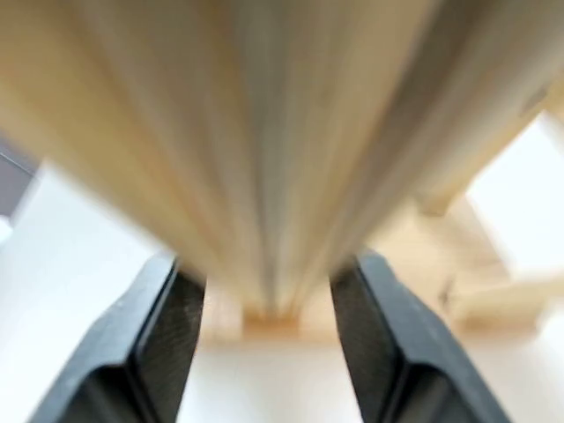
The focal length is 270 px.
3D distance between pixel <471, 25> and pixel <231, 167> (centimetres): 3.9
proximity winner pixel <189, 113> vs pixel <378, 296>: pixel <189, 113>
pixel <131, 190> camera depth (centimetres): 5.2
